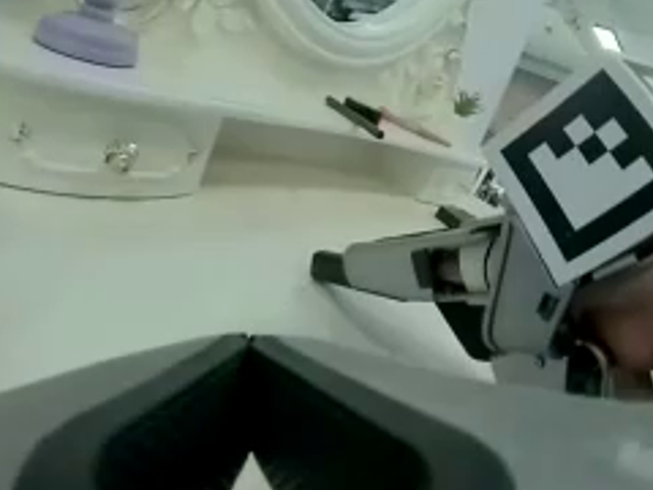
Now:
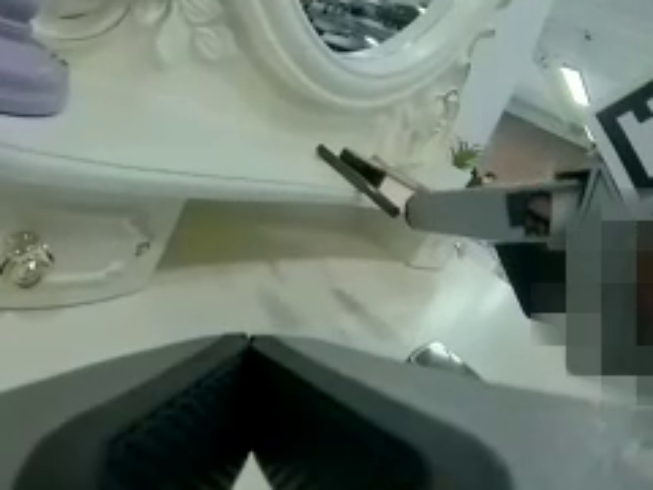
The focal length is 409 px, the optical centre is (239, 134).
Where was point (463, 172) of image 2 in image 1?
[467, 120]
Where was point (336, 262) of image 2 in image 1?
[345, 195]
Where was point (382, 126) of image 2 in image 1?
[386, 81]
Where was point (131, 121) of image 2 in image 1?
[180, 75]
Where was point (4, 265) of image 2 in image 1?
[108, 157]
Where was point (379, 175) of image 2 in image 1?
[381, 120]
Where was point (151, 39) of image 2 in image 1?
[187, 20]
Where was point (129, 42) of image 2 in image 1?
[172, 22]
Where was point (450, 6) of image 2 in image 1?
out of view
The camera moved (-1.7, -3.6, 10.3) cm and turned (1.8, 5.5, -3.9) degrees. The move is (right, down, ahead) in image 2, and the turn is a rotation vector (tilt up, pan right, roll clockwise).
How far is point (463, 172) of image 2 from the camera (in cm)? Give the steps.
Match in image 1: (467, 120)
Lens distortion: too large to triangulate
Depth by eye ≈ 52.9 cm
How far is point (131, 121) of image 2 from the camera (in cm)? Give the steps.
Match in image 1: (180, 75)
Lens distortion: small
With the camera's turn undone = (180, 75) rotated by (-1.8, -5.5, 3.9) degrees = (143, 82)
Disparity in y = 82 - 121 = -39 px
Pixels from centre = 82 - 134 = -52 px
Depth = (focal length × move down - pixels from centre × move ahead) / disparity = (409 × (-3.6) - (-52) × 10.3) / (-39) = (-1472.4 - (-535.6)) / (-39) = -936.8 / (-39) = 24.0 cm
